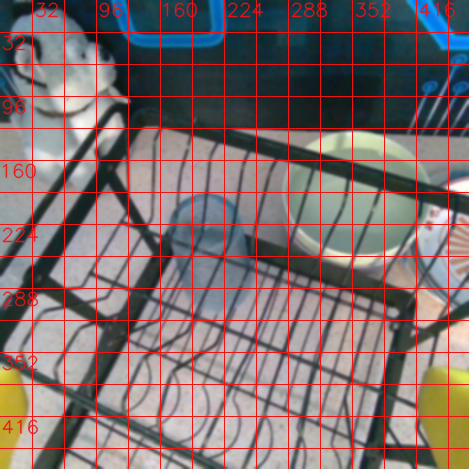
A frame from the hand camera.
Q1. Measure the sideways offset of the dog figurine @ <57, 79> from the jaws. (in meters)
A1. Estimate: 0.179 metres left.

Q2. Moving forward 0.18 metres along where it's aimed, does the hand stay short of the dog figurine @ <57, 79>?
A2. Yes.

